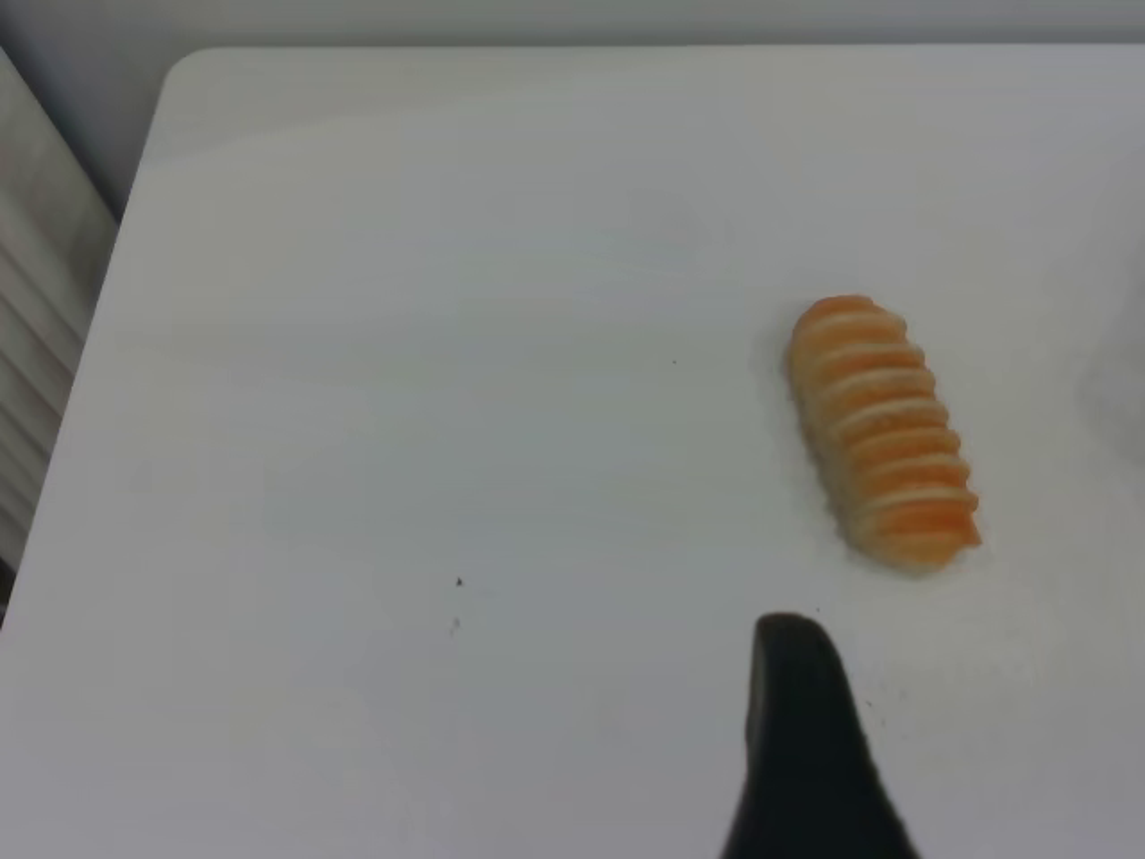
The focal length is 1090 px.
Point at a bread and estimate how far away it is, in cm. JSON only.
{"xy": [888, 435], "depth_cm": 50.4}
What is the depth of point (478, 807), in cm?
46.6
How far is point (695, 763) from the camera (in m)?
0.472
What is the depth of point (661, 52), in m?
0.685
